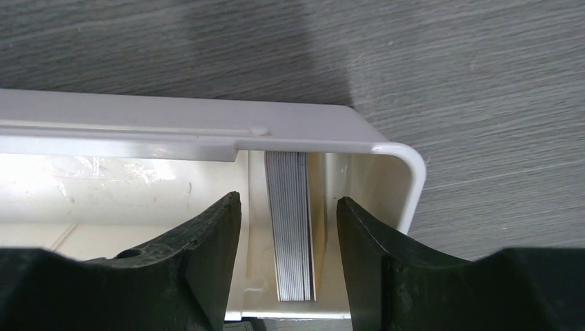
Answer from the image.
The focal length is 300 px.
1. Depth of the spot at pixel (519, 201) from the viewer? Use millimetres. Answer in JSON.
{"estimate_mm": 196}
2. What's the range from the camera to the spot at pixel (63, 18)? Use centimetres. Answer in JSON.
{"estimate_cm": 13.3}
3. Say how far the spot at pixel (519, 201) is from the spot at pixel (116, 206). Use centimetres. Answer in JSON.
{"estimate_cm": 25.6}
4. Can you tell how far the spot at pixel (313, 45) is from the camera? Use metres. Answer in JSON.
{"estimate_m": 0.143}
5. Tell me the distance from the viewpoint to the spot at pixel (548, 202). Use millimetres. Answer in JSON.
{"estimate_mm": 197}
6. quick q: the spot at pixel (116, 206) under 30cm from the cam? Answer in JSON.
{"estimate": true}
